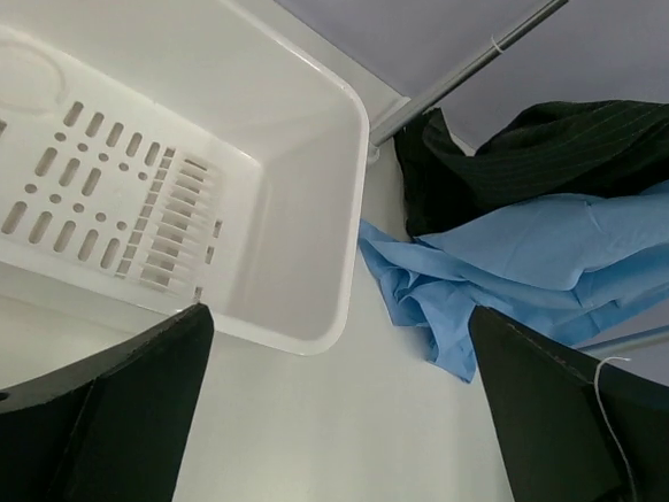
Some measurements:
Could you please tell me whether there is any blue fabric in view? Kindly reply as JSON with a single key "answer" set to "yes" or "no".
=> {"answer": "yes"}
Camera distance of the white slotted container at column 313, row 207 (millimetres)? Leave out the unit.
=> 433
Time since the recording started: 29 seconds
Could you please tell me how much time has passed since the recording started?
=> 29 seconds
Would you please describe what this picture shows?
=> A white plastic container with a slotted base sits on a pale surface beside dark striped and light blue fabric, with two dark gripper fingers in the foreground.
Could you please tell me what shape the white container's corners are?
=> The container's corners are rounded.
